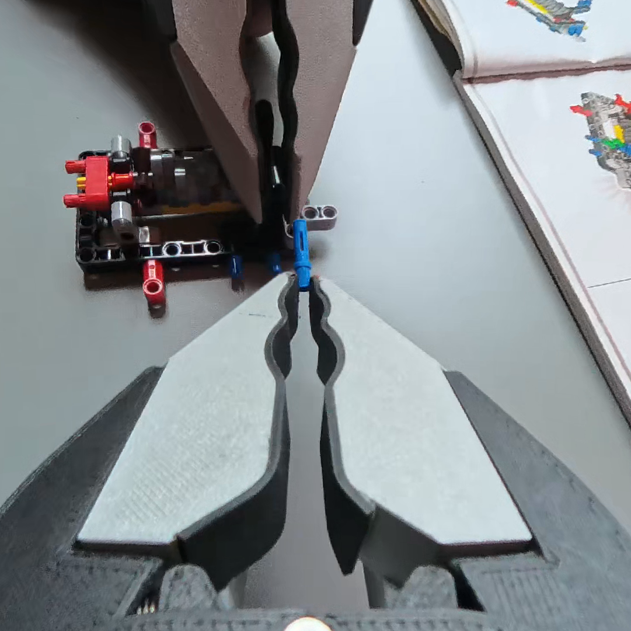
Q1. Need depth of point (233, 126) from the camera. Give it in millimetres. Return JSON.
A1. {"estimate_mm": 162}

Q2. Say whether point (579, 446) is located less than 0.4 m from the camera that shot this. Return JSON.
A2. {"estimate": true}

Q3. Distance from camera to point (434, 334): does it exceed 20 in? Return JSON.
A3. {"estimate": false}

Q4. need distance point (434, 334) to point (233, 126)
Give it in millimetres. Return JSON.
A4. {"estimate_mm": 110}

